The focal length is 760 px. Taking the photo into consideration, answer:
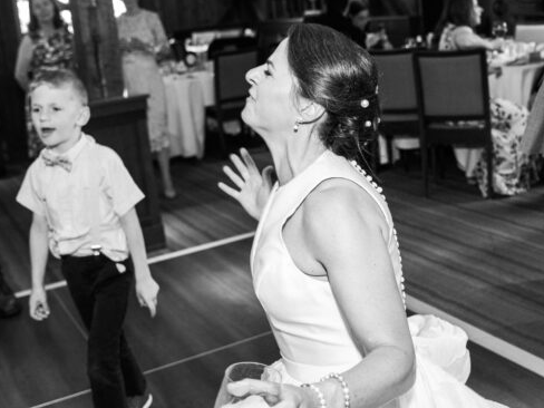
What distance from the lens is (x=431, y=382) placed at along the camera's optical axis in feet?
4.96

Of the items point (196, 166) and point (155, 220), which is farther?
point (196, 166)

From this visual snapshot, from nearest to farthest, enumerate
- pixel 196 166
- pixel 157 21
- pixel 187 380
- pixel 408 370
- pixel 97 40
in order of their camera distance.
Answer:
pixel 408 370 < pixel 187 380 < pixel 97 40 < pixel 157 21 < pixel 196 166

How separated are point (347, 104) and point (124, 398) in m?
1.44

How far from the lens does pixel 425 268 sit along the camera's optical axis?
396cm

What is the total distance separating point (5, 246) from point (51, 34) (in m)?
1.50

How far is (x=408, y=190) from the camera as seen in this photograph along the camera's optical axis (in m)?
5.43

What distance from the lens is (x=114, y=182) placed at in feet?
7.84

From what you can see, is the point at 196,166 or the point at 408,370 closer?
the point at 408,370

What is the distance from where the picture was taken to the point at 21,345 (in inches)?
142

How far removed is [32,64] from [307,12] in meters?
7.55

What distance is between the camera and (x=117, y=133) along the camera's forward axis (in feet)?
15.2

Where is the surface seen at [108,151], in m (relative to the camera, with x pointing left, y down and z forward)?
(0.53, -0.17, 2.44)

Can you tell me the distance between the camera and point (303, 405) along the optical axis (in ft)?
3.32

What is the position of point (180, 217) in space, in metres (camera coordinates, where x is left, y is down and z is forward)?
(0.66, 0.10, 5.42)

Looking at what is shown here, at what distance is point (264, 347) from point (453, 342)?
1.47 m

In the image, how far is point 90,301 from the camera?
2.45 meters

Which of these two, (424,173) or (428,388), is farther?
(424,173)

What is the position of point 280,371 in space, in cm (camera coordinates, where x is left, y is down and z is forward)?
(-2, 33, 149)

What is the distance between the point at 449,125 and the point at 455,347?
3392 mm

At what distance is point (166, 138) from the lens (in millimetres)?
6061

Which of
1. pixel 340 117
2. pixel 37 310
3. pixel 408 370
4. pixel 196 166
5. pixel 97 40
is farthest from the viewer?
pixel 196 166

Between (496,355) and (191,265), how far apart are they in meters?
1.98
